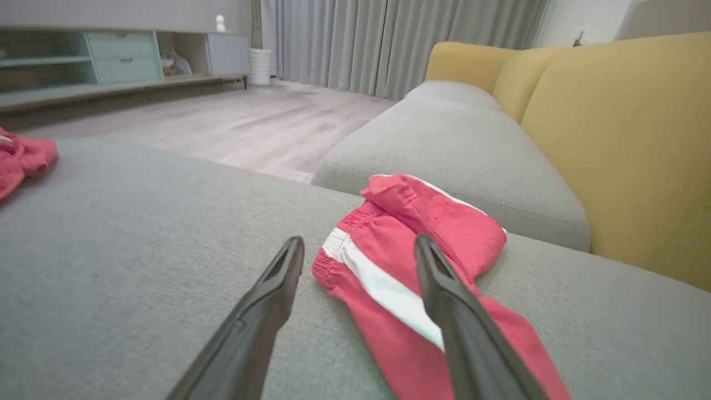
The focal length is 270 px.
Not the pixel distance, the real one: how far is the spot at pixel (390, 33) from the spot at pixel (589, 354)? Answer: It comes to 365.4cm.
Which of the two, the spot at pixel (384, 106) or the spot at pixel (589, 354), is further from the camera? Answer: The spot at pixel (384, 106) is further away.
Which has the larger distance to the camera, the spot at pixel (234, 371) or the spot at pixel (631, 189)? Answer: That would be the spot at pixel (631, 189).
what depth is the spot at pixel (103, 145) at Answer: Around 41.2cm.
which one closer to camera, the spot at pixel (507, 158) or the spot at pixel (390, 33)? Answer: Going with the spot at pixel (507, 158).
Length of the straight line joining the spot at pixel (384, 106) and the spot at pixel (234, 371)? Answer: Approximately 307.3cm.
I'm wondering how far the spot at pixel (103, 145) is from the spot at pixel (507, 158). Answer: Around 78.1cm.
